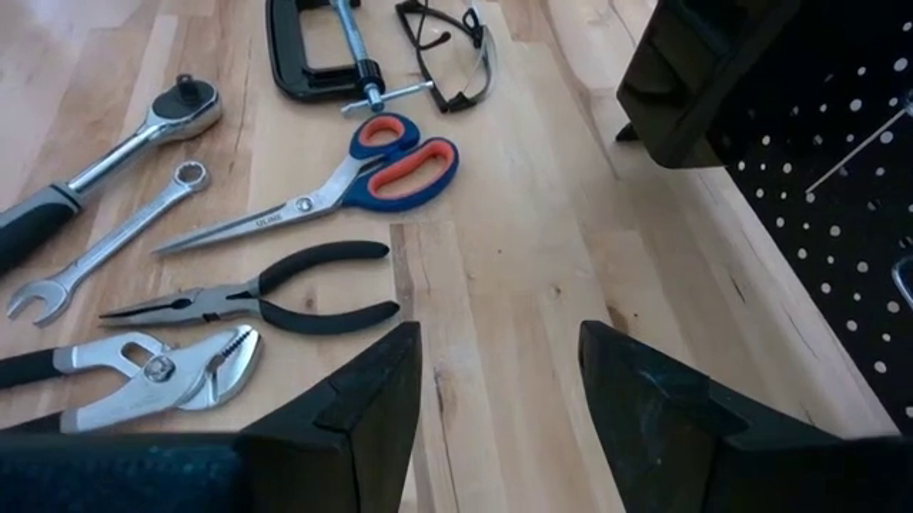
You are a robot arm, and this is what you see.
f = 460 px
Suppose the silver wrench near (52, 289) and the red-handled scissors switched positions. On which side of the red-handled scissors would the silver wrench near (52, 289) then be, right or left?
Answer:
Right
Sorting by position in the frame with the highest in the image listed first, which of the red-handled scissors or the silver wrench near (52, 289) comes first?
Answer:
The red-handled scissors
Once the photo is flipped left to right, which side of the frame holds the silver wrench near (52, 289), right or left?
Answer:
Right
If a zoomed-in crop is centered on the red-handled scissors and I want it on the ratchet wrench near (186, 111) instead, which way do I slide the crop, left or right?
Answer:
Left
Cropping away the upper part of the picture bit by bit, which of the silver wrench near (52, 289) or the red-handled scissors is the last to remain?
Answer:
The silver wrench
